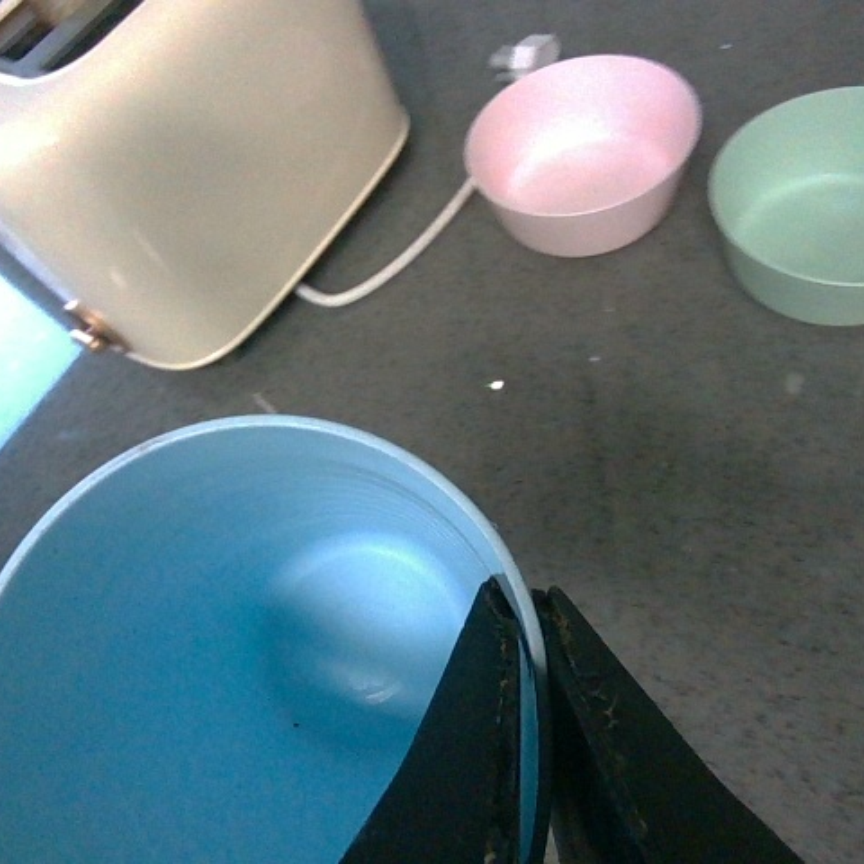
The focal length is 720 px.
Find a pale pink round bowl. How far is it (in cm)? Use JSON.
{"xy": [576, 153], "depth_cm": 41.0}
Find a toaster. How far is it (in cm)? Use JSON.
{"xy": [166, 153], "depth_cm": 31.9}
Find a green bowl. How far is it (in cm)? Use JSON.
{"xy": [854, 197], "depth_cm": 35.0}
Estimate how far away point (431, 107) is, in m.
0.475
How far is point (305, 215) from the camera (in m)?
0.396
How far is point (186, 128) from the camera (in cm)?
32.0
